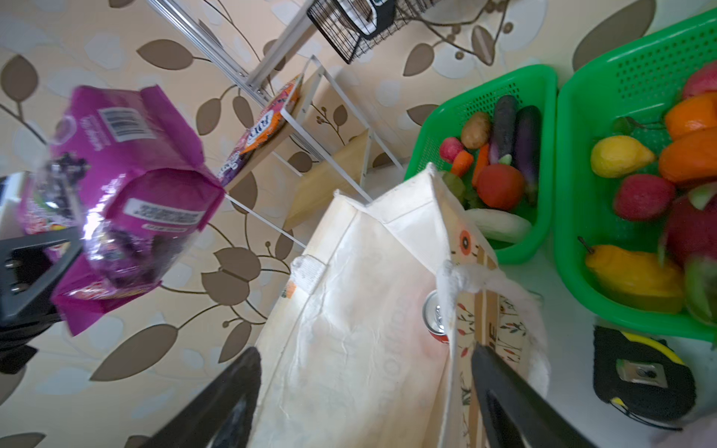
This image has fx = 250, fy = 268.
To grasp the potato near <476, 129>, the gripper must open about 2.1 in.
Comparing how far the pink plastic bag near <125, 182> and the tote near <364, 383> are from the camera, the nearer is the pink plastic bag.
